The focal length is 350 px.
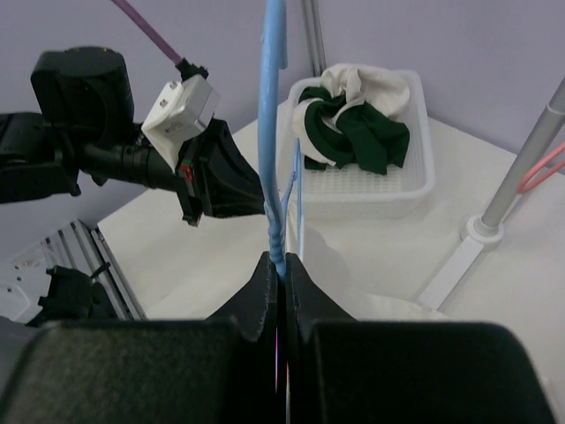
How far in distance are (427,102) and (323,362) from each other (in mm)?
818

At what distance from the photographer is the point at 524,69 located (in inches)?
21.71

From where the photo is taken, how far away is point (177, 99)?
0.248 metres

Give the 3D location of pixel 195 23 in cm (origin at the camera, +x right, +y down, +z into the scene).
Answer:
(-18.6, -39.5, 70.3)

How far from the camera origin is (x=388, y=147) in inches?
26.10

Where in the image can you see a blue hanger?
(273, 106)

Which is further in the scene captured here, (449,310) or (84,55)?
(449,310)

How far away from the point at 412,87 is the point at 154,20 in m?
0.515

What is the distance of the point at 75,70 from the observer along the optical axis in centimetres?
26.9

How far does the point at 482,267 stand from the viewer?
52.6 cm

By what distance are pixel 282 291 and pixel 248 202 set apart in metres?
0.256

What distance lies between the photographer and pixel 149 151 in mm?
315

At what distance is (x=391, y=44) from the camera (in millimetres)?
728

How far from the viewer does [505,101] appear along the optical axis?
608 millimetres

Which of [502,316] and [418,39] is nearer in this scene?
[502,316]

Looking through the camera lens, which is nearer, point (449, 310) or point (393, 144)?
point (449, 310)

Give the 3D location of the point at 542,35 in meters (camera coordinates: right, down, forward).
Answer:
(0.378, -0.265, 0.505)

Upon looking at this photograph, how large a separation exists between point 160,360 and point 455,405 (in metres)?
0.026
